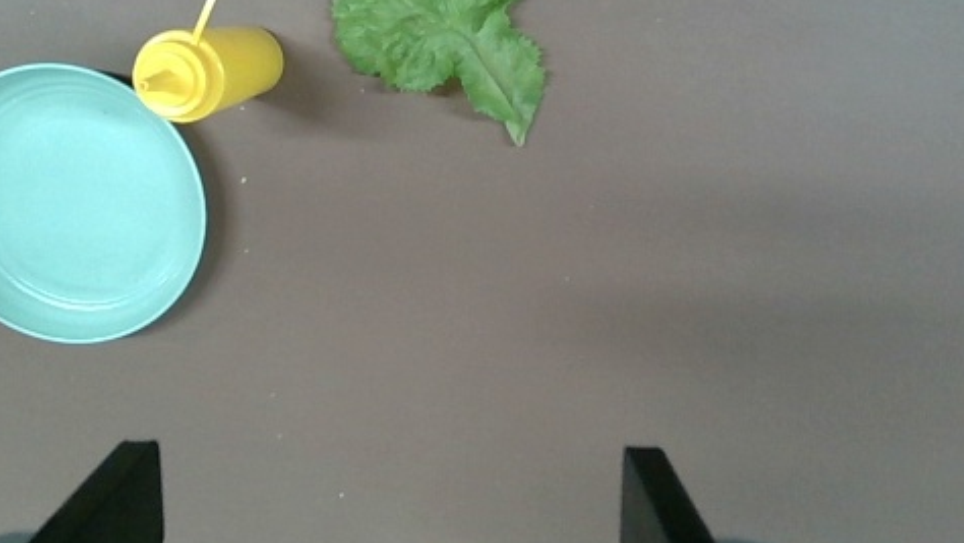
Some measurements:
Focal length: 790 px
Q: Listing them right to left as the camera sees them, which should I name first, the green lettuce leaf or the yellow squeeze bottle at (212, 72)?
A: the green lettuce leaf
Q: If a scanner swept across the photo starting from its left edge, which would it reach first, the yellow squeeze bottle at (212, 72) or the green lettuce leaf?
A: the yellow squeeze bottle
